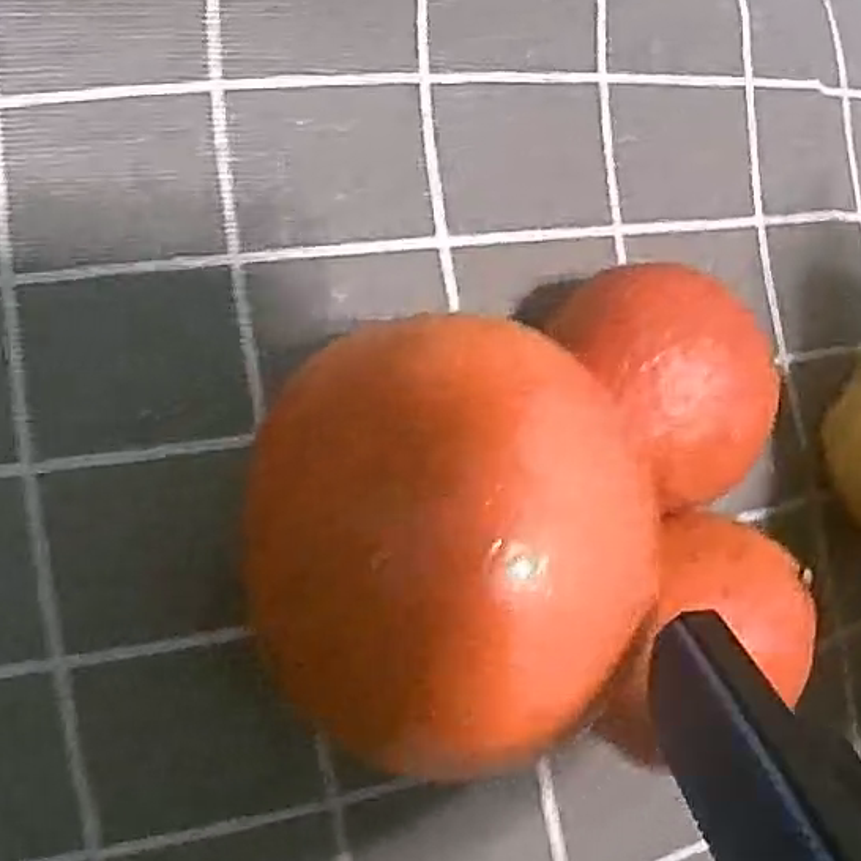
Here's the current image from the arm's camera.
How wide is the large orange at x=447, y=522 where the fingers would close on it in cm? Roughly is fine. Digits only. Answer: 5
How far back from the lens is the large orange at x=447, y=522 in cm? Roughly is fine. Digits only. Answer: 11
